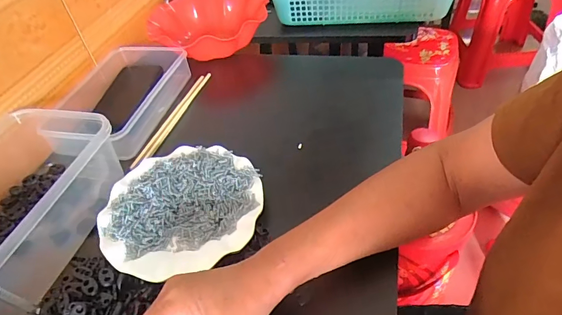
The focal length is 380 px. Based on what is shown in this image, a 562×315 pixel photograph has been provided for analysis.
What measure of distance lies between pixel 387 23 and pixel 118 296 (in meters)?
0.634

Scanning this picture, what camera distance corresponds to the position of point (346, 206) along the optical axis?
1.188 feet

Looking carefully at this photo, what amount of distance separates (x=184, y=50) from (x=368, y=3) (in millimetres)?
342

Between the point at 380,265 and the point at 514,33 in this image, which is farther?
the point at 514,33

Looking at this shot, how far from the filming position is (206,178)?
45.7cm

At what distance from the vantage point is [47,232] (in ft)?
1.482

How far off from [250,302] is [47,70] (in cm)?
48.3

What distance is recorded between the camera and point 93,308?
36.0 cm

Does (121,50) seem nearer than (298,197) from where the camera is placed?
No

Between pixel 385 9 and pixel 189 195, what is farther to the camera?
pixel 385 9

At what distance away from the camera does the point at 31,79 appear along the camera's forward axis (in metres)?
0.540

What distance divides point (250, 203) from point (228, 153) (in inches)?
3.48

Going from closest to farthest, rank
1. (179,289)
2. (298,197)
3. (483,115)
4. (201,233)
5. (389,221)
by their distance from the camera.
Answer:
(179,289), (389,221), (201,233), (298,197), (483,115)

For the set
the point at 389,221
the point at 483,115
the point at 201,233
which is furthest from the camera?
the point at 483,115

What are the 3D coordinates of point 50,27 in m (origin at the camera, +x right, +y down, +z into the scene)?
(-0.335, -0.191, 0.553)

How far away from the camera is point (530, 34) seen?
6.680 feet

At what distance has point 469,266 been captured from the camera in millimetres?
1073

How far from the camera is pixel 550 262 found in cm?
24.0

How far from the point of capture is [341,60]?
0.671m

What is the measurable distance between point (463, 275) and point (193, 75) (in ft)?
2.950

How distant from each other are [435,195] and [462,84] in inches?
62.30

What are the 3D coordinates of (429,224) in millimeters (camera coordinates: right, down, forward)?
(143, 65, 367)

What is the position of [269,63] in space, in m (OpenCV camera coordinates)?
(-0.022, -0.174, 0.699)
